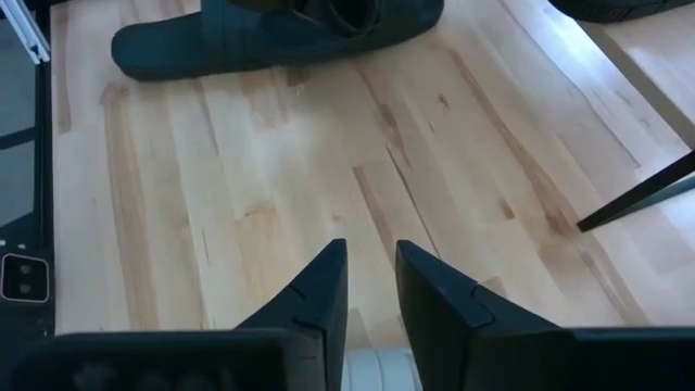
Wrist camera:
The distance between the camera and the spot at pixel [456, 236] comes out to thirty-five centimetres.
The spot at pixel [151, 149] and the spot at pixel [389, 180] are twenty-eight centimetres apart.
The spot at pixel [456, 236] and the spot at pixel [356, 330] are thirteen centimetres apart.
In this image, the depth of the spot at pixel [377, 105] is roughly forty-one centimetres.
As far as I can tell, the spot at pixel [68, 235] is thirty-seven centimetres from the camera.
